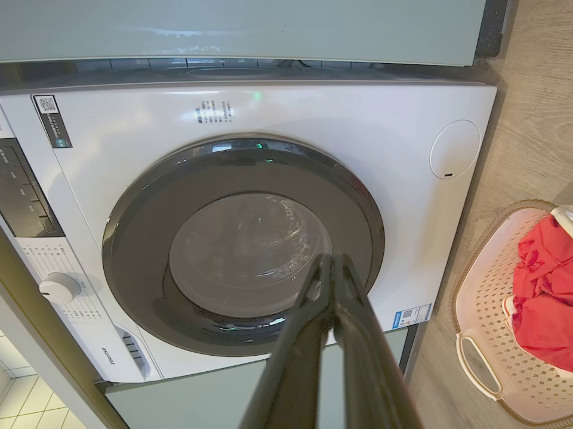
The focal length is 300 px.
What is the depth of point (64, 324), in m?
0.521
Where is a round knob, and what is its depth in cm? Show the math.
Location: (59, 288)
Opposite edges: (47, 277), (72, 300)
Size in the image = √((72 - 47)² + (300 - 277)²) = 34 px
True size ≈ 5.2 cm
Depth = focal length × true size / size in the image = 300 × 5.2 / 34 = 45.9 cm
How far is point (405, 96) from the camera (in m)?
0.480
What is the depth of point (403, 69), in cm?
52.5
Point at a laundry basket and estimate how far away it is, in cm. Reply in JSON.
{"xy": [550, 401], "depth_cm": 39.9}
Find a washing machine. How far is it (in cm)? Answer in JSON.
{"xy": [173, 180], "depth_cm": 40.8}
